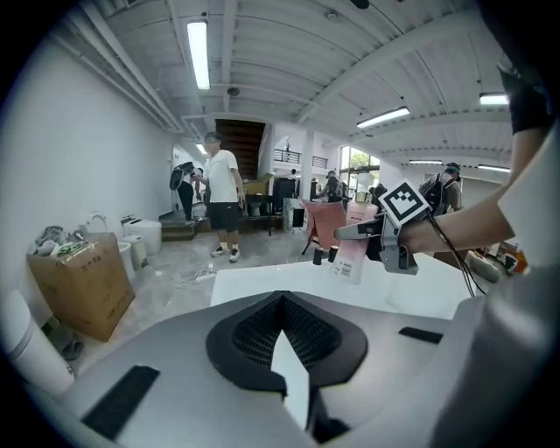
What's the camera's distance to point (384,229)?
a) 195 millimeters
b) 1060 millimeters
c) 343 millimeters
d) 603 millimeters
a
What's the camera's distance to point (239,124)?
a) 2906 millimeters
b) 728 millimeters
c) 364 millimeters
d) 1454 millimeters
a
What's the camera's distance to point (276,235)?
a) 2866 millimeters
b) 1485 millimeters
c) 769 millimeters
a
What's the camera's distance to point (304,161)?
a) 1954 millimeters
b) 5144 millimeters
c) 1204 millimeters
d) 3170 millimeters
d
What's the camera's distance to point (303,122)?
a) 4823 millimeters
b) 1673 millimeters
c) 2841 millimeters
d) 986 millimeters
c
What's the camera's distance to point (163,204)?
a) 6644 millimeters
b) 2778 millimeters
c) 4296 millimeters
b
